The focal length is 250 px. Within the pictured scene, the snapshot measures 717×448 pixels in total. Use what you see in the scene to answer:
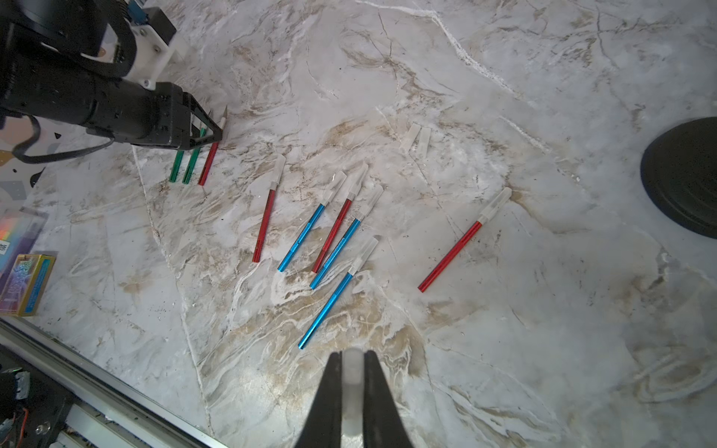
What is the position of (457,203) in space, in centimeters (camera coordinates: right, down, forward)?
(12.0, -2.1, 29.1)

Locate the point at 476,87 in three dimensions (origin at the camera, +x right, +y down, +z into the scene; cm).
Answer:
(16.2, -16.5, 33.0)

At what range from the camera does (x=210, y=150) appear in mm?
404

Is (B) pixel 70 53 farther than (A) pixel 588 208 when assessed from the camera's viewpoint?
No

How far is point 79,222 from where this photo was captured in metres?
0.43

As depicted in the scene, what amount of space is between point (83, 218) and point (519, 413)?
0.67m

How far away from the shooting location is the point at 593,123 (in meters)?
0.28

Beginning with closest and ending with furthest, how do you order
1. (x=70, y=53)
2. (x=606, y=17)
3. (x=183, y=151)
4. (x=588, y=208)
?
1. (x=70, y=53)
2. (x=588, y=208)
3. (x=606, y=17)
4. (x=183, y=151)

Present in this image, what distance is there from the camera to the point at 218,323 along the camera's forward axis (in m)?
0.32

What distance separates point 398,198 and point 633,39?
32.9 centimetres

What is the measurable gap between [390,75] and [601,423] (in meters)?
0.42

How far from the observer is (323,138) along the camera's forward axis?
364mm

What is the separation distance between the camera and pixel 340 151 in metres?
0.35

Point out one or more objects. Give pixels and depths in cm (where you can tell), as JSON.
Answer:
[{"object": "clear cap", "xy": [352, 384]}, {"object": "counter", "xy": [543, 309], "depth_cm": 24.2}]

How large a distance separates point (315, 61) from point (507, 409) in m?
0.49

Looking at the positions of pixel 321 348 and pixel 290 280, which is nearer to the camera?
pixel 321 348

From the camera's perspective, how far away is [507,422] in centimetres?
22.3

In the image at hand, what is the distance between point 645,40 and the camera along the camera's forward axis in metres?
0.29
